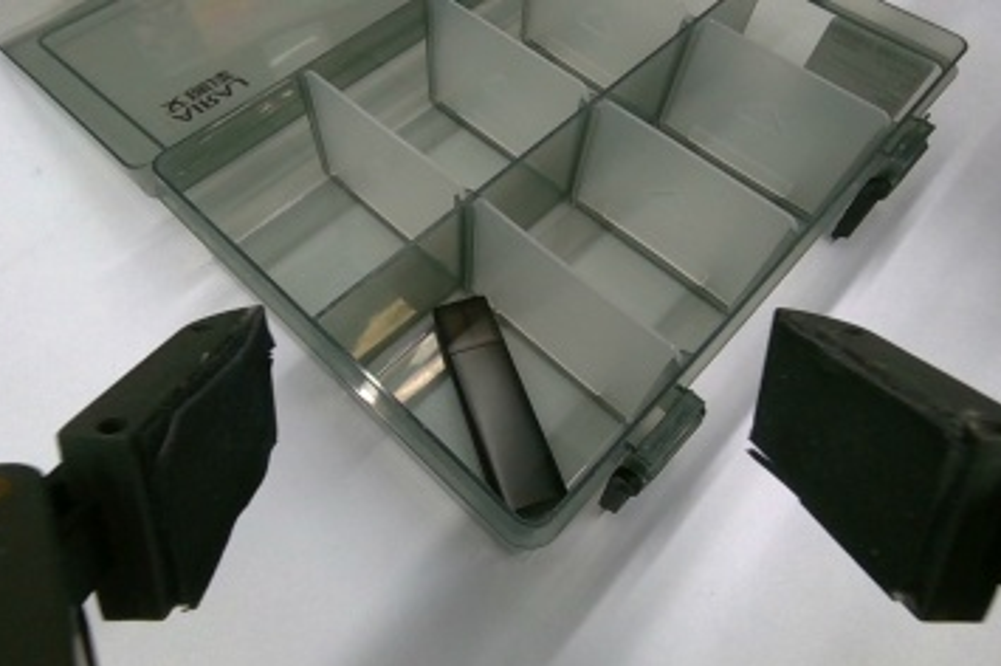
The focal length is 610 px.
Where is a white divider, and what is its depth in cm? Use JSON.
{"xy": [511, 94], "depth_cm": 18.8}
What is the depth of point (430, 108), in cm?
22.0
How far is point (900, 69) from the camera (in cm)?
19.3
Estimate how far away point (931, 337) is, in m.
0.181
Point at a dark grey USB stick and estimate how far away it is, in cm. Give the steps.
Location: (520, 472)
Edge pixels: (465, 419), (526, 395)
Size in pixels = √((526 - 465)² + (419 - 395)²) = 66 px
Physical size ≈ 1.7 cm
Distance from the camera = focal length · physical size / size in pixels = 610 · 1.7 / 66 = 15.7 cm
